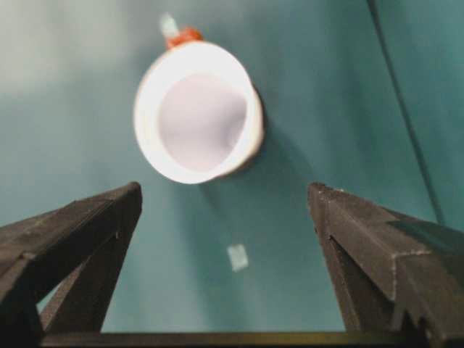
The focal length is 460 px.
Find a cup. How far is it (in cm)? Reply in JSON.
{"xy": [197, 112], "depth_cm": 31.1}
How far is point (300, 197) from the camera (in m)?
0.349
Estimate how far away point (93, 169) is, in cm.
36.3
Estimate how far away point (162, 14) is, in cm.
36.2
